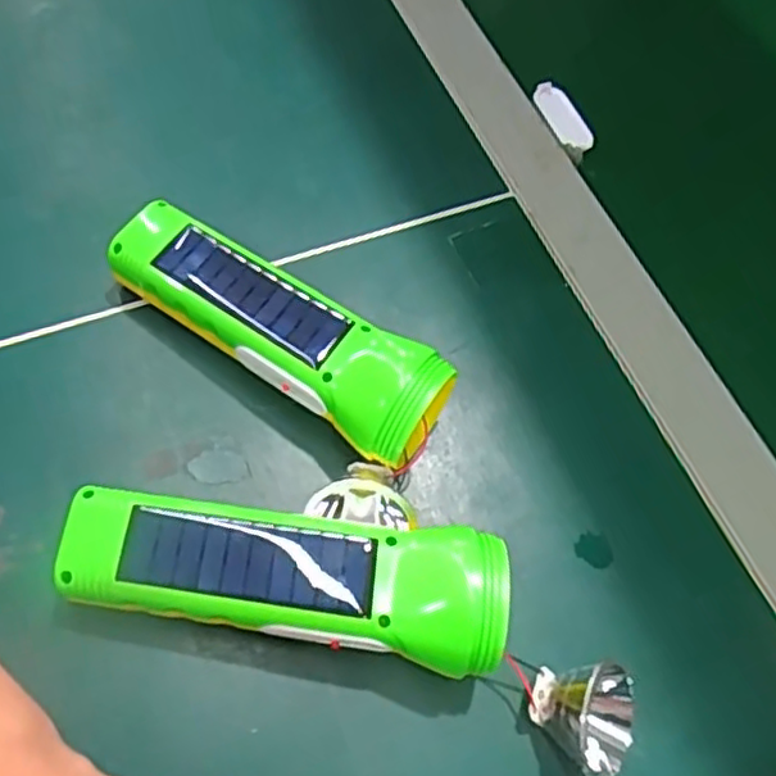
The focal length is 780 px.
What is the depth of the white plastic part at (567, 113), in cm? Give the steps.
Edges: (539, 83), (586, 153)
Physical size ≈ 4.8 cm
Size in the image = √((586 − 539)² + (153 − 83)²) = 84 px
Depth = focal length × physical size ÷ size in the image = 780 × 4.8 ÷ 84 = 44.6 cm
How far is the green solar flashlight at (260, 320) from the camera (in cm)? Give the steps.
Edges: (109, 244), (436, 426)
Physical size ≈ 16.5 cm
Size in the image = √((436 − 109)² + (426 − 244)²) = 374 px
Depth = focal length × physical size ÷ size in the image = 780 × 16.5 ÷ 374 = 34.4 cm
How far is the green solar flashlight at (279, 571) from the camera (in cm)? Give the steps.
Edges: (64, 521), (509, 612)
Physical size ≈ 17.2 cm
Size in the image = √((509 − 64)² + (612 − 521)²) = 454 px
Depth = focal length × physical size ÷ size in the image = 780 × 17.2 ÷ 454 = 29.6 cm
